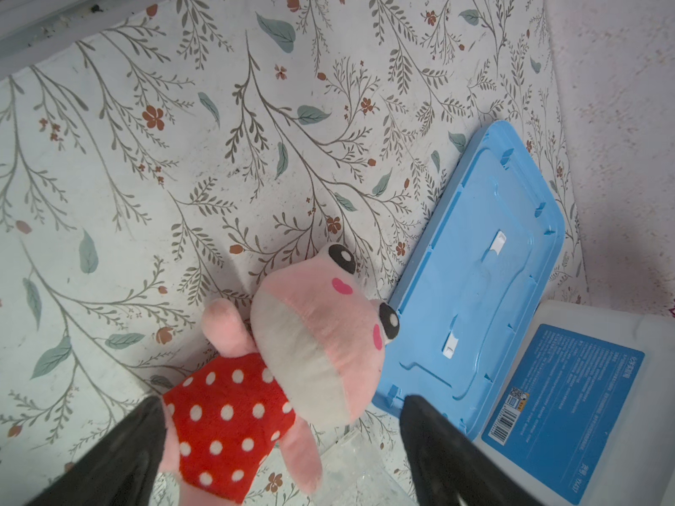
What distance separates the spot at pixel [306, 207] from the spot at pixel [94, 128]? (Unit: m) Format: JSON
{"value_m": 0.158}

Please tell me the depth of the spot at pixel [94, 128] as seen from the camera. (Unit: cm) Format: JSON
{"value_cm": 15.1}

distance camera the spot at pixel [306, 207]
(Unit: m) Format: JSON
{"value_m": 0.246}

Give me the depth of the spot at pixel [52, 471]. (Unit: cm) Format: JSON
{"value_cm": 16.0}

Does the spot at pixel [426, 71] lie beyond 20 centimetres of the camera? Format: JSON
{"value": true}

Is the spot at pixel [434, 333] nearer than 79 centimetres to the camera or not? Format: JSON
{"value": true}

